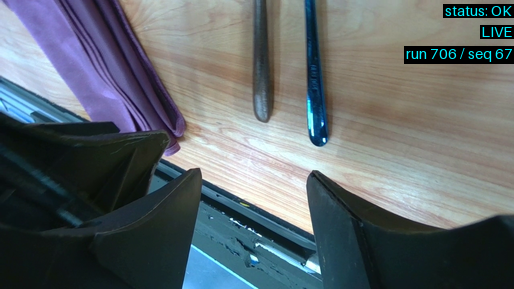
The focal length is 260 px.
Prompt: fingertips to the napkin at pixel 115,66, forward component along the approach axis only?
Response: approximately 12.2 centimetres

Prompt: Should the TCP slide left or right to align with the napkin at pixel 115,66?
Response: left

